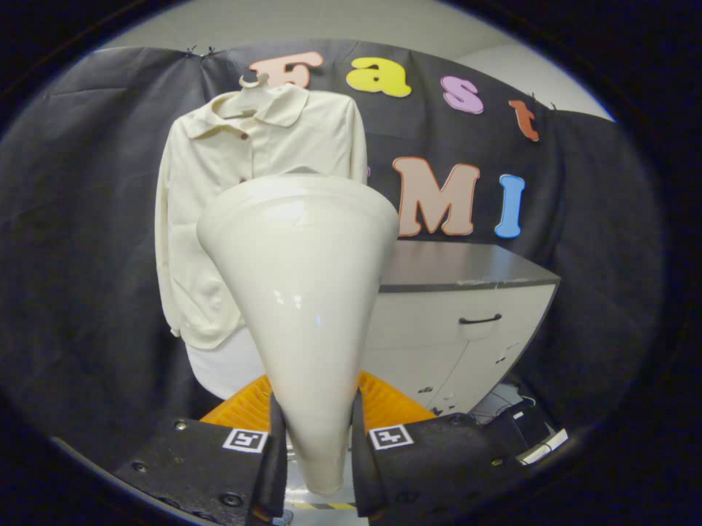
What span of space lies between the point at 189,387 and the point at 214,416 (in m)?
0.794

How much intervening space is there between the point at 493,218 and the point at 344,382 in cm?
99.5

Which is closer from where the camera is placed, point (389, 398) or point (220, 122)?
point (389, 398)

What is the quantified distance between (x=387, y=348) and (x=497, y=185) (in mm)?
834

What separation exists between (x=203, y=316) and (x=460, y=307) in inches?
20.62

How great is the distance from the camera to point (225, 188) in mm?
364

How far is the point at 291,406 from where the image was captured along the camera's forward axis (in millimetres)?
88

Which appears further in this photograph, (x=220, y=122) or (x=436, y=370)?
(x=436, y=370)

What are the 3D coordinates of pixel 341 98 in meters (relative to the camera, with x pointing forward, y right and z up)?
(0.354, -0.005, 0.361)

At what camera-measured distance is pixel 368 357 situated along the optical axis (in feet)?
1.489

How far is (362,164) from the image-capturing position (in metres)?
0.398

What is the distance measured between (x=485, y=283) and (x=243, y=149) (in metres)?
0.535

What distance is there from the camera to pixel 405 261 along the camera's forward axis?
1.714 ft

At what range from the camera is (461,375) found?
531 mm

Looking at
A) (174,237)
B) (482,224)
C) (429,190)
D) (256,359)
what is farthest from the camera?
(482,224)

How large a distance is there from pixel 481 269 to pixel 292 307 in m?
0.520

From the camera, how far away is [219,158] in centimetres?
34.6

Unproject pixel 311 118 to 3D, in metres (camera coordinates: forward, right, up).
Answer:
(0.344, -0.058, 0.292)

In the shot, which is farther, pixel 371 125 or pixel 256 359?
pixel 371 125

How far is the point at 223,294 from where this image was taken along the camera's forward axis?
410 mm

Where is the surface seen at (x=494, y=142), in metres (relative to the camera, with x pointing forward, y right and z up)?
(0.716, 0.601, 0.556)

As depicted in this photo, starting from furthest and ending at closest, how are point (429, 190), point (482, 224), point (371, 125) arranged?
point (482, 224), point (429, 190), point (371, 125)

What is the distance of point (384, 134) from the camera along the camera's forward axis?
680 millimetres
